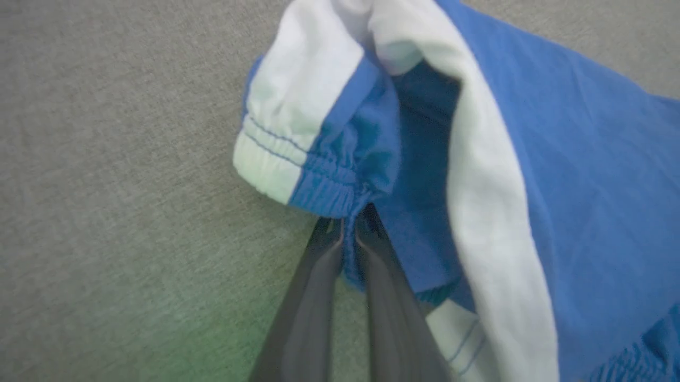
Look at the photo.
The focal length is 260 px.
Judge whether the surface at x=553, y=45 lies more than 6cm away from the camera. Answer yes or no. yes
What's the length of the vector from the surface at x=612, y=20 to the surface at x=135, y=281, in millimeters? Estimated: 293mm.
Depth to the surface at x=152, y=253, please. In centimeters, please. Close to 8.2cm.
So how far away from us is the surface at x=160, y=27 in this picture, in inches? Depth: 3.8in.
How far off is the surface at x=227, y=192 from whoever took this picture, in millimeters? It's about 90mm away.
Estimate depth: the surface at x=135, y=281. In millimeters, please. 79mm.
